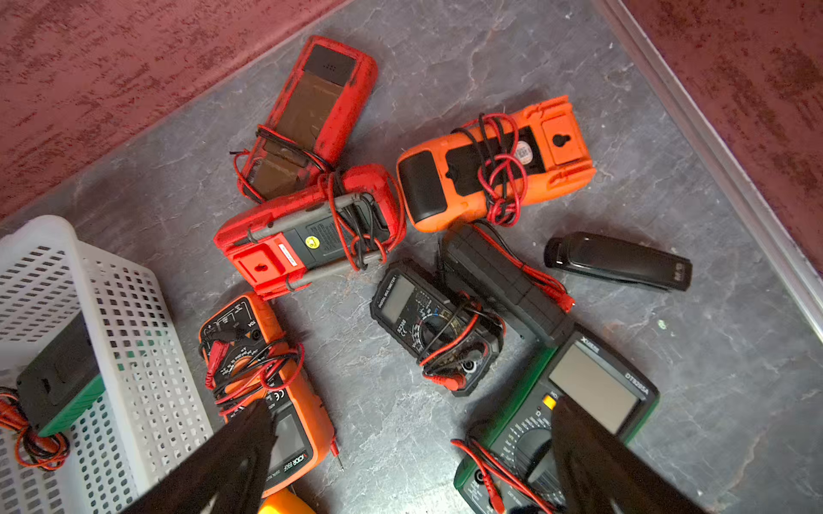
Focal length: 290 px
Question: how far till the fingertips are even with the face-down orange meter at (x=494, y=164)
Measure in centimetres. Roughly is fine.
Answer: 19 centimetres.

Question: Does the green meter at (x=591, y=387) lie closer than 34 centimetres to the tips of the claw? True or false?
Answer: True.

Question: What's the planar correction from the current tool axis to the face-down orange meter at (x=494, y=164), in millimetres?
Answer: Right: 72 millimetres; up: 40 millimetres.

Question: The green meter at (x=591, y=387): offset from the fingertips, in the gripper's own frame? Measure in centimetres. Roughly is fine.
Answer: Right: 15 centimetres; down: 11 centimetres; forward: 11 centimetres.

